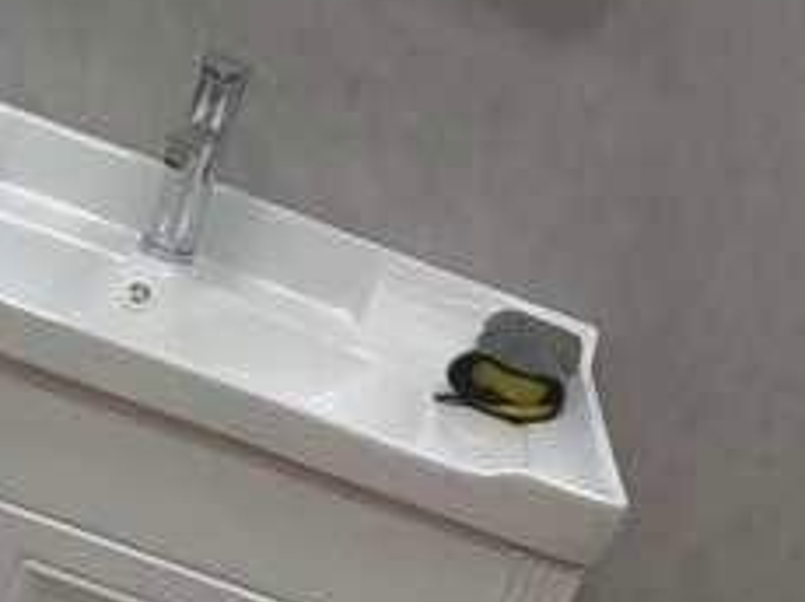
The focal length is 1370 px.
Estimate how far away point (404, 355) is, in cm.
120.4
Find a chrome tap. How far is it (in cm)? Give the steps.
Location: (190, 152)
Edges: (162, 257), (222, 56)
Apparent size = sqrt((222 - 162)**2 + (257 - 56)**2) = 210 px
Physical size ~ 18.8 cm
Distance from the camera = focal length * physical size / apparent size = 1370 * 18.8 / 210 = 122.6 cm
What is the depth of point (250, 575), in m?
0.855
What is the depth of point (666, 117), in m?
1.262
